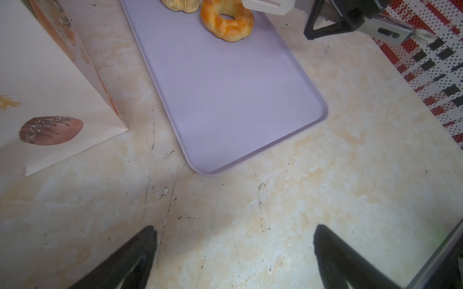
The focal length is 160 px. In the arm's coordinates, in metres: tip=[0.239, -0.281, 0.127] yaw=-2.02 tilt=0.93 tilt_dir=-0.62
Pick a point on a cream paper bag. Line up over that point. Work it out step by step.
Cream paper bag: pixel (60, 113)
Spot straight below the gripper: (212, 230)
Gap right in the image ≈ -0.150 m
Gap up in the image ≈ 0.092 m
Image right, in the arm's axes = (cos(yaw), sin(yaw)) = (cos(-2.02), sin(-2.02)) = (-0.434, -0.901)
Image up, in the arm's axes = (-sin(yaw), cos(yaw)) = (0.901, -0.434)
Move = gap right × image right + gap up × image up = -0.150 × (-0.434, -0.901) + 0.092 × (0.901, -0.434) = (0.148, 0.095) m
New position = tip + move = (0.239, -0.281) + (0.148, 0.095) = (0.387, -0.186) m
Length of the move = √(0.148² + 0.095²) = 0.176 m
Already lined up (within 0.02 m)? 0.176 ≥ 0.02, so no
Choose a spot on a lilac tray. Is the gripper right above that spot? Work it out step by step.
Lilac tray: pixel (240, 95)
Spot straight below the gripper: (212, 230)
Gap right in the image ≈ 0.035 m
Gap up in the image ≈ 0.191 m
Image right, in the arm's axes = (cos(yaw), sin(yaw)) = (cos(-2.02), sin(-2.02)) = (-0.434, -0.901)
Image up, in the arm's axes = (-sin(yaw), cos(yaw)) = (0.901, -0.434)
Move = gap right × image right + gap up × image up = 0.035 × (-0.434, -0.901) + 0.191 × (0.901, -0.434) = (0.157, -0.114) m
New position = tip + move = (0.239, -0.281) + (0.157, -0.114) = (0.396, -0.395) m
Length of the move = √(0.157² + (-0.114)²) = 0.194 m
Lined up (within 0.02 m)? 0.194 ≥ 0.02, so no
